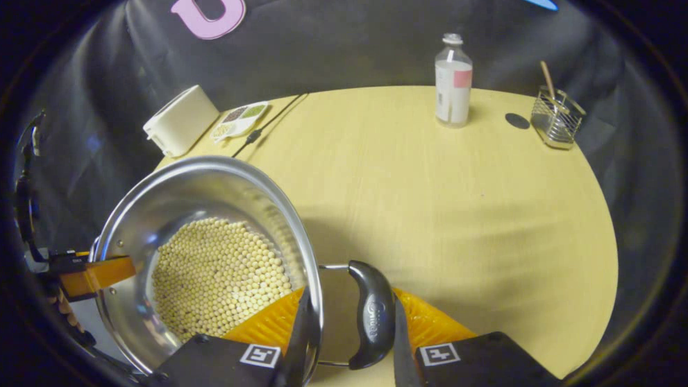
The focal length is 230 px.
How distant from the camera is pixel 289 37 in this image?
40.0 cm

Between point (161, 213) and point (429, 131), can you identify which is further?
point (429, 131)

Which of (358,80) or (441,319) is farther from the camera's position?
(358,80)

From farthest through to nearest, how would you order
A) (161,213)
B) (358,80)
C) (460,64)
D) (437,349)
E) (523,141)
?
1. (358,80)
2. (523,141)
3. (460,64)
4. (161,213)
5. (437,349)

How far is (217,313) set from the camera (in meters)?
0.160

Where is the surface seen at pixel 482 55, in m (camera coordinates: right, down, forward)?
(0.313, -0.364, 0.342)

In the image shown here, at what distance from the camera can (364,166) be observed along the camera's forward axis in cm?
34.6

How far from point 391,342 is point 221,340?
8.5 centimetres

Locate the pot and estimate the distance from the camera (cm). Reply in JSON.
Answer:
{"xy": [194, 187], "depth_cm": 18.9}

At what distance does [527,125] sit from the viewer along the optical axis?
0.330 m

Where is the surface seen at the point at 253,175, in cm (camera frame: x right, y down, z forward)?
(-6.9, -1.6, 15.9)

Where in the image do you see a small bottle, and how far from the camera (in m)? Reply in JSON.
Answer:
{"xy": [452, 83], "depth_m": 0.283}

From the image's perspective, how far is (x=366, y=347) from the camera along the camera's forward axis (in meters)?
0.093

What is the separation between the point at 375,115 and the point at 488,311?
42.8cm

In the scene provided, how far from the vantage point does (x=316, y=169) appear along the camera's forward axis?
1.194 feet

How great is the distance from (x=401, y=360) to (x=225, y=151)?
545 mm

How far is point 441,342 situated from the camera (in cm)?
6.7

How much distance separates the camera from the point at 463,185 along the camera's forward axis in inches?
11.19

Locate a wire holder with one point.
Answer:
[556,118]

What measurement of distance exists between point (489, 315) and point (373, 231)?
187mm

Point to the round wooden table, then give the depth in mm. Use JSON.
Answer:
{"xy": [457, 222], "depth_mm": 253}
